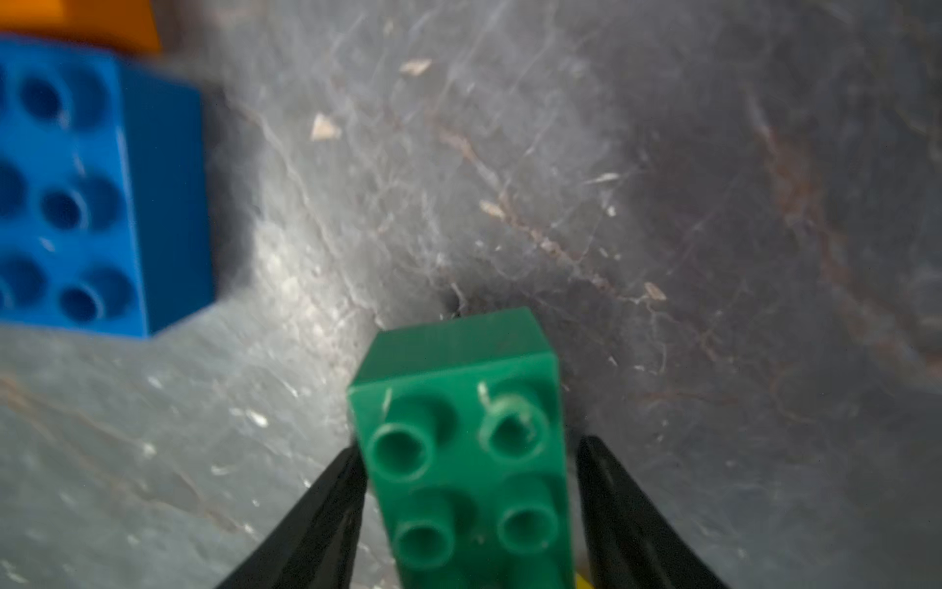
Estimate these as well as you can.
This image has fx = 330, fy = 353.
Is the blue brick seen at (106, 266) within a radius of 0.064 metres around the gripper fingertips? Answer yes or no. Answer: no
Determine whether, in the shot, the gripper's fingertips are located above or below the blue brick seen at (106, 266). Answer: below
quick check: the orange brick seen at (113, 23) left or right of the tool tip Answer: left
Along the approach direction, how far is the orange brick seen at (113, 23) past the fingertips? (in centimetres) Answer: 1.1 centimetres
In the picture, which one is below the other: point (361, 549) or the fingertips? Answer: point (361, 549)
